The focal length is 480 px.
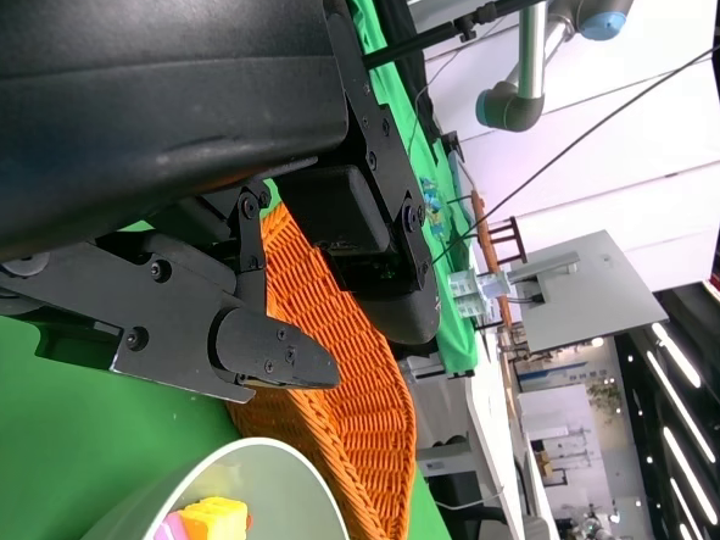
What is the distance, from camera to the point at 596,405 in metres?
4.936

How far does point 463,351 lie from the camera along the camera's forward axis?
1034mm

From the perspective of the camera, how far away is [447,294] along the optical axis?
3.298ft

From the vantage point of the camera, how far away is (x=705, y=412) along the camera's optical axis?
451.0 centimetres

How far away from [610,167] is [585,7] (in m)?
0.703

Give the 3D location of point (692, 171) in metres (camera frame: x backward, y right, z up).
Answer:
(-1.852, 1.300, 0.386)

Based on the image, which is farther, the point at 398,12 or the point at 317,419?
the point at 398,12

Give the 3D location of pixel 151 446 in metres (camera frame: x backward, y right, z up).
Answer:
(-0.295, -0.130, -0.110)

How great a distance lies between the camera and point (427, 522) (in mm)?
718

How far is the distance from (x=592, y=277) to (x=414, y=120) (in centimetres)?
77.9

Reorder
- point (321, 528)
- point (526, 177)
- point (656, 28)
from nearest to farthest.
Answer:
point (321, 528) < point (656, 28) < point (526, 177)

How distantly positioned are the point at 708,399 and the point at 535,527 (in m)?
3.821

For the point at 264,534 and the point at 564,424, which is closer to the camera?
the point at 264,534

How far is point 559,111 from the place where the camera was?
5.809 ft

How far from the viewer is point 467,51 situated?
1.655 m

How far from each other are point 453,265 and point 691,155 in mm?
1323

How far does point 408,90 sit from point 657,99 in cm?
115.5

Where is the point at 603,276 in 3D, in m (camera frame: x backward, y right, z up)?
(-1.410, 0.722, -0.018)

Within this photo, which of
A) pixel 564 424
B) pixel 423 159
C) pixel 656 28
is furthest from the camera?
pixel 564 424

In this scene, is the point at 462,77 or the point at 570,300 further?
the point at 462,77

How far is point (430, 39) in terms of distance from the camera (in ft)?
2.449

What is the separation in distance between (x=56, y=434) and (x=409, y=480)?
320 millimetres

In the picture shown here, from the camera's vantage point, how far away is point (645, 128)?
176.5cm
